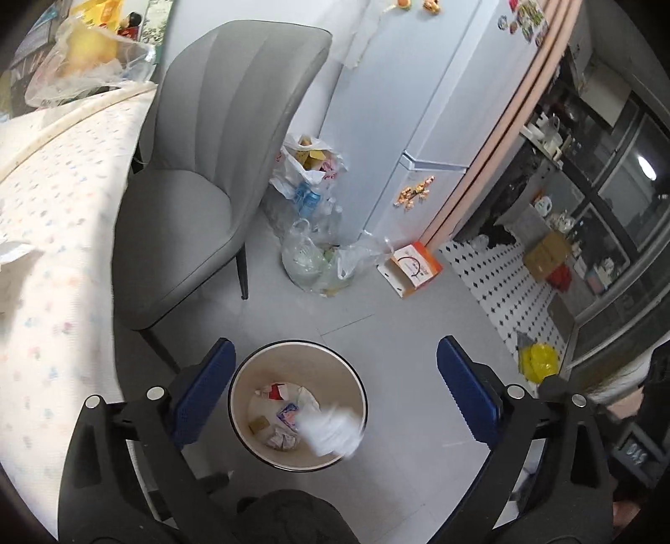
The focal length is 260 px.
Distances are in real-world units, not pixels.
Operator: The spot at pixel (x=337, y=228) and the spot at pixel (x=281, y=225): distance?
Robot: That's roughly 24.9 centimetres.
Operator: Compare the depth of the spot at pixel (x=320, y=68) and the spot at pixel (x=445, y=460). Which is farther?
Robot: The spot at pixel (x=445, y=460) is the more distant one.
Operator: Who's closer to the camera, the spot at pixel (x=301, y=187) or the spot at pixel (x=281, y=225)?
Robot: The spot at pixel (x=301, y=187), by the look of it.
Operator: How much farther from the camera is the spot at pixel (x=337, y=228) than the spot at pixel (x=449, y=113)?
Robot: Depth difference is 47.8 centimetres.
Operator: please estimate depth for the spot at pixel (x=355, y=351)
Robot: 94.8 centimetres or so.
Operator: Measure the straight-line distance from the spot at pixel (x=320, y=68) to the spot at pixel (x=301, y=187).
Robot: Roughly 56.7 centimetres in a straight line.
